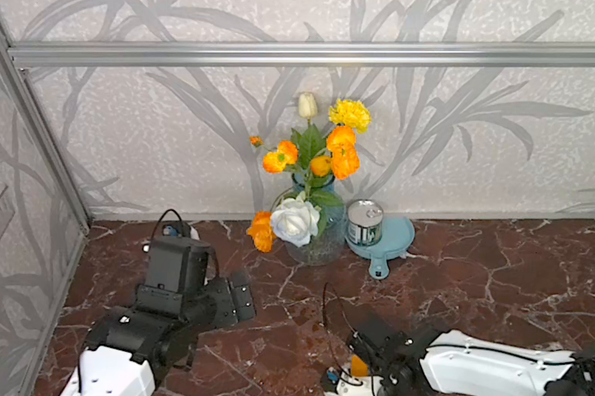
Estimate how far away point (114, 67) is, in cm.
100.0
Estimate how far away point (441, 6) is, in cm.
92.4
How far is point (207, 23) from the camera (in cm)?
93.9
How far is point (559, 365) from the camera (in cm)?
54.7
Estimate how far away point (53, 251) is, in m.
1.177
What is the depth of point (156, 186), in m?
1.214
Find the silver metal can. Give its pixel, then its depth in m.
(364, 214), 1.163 m
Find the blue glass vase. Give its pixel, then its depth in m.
(312, 189), 1.009 m
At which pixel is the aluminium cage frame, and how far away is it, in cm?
(31, 56), 95.1 cm
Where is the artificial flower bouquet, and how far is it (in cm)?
(326, 147), 78.6 cm
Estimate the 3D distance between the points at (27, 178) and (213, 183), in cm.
35.2
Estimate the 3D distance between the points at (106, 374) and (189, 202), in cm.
77.7
